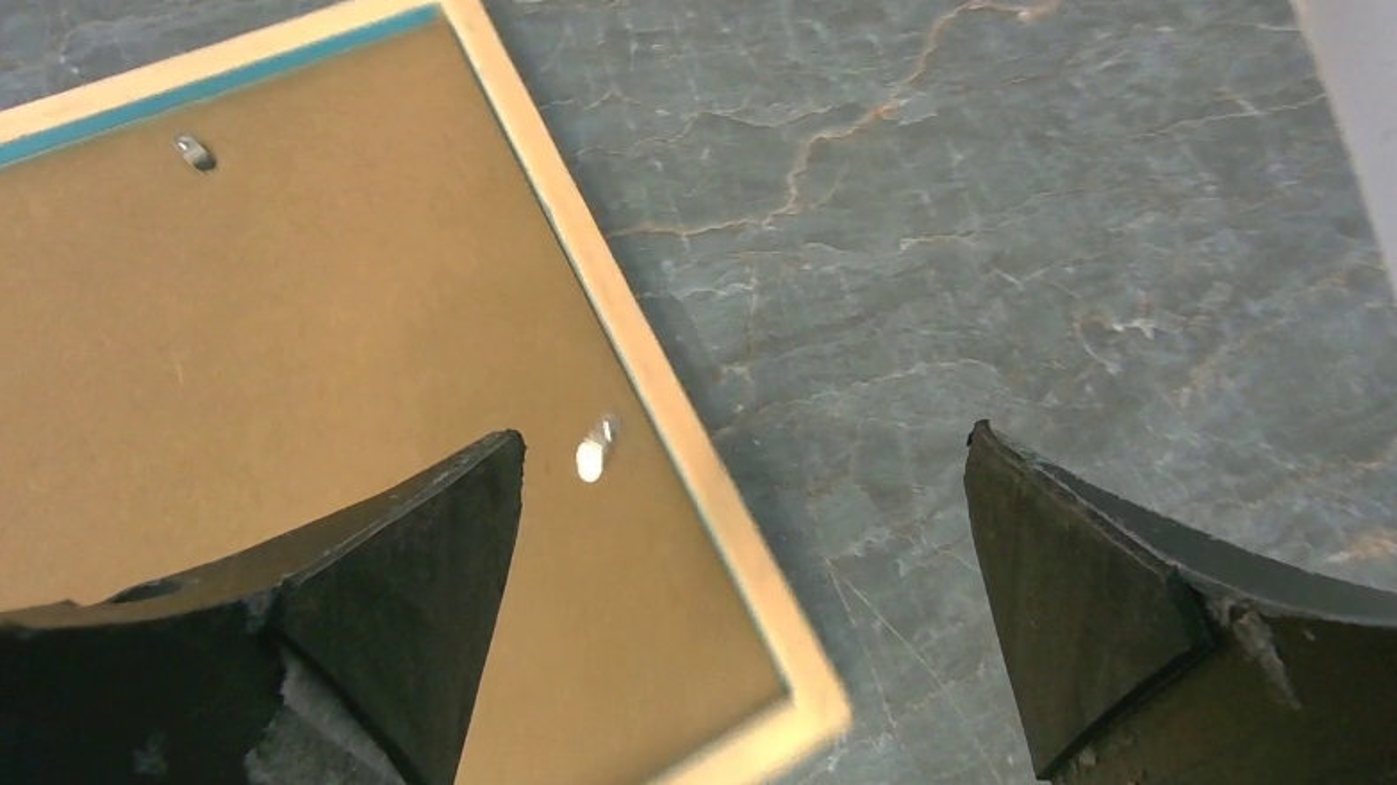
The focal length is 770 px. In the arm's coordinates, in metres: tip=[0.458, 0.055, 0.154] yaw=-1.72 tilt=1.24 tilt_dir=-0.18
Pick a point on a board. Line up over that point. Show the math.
Board: at (311, 311)
Going straight down, the gripper lands at: (706, 537)
Error right in the picture ≈ -0.150 m
Error up in the picture ≈ 0.080 m
Picture right, in the arm's axes = (cos(yaw), sin(yaw)) = (cos(-1.72), sin(-1.72)) = (-0.149, -0.989)
Picture up, in the arm's axes = (-sin(yaw), cos(yaw)) = (0.989, -0.149)
Move = error right * picture right + error up * picture up = -0.150 * (-0.149, -0.989) + 0.080 * (0.989, -0.149) = (0.101, 0.136) m
New position = tip + move = (0.458, 0.055) + (0.101, 0.136) = (0.559, 0.191) m
Length of the move = sqrt(0.101^2 + 0.136^2) = 0.169 m
Already lined up (within 0.02 m)? 0.169 >= 0.02, so no
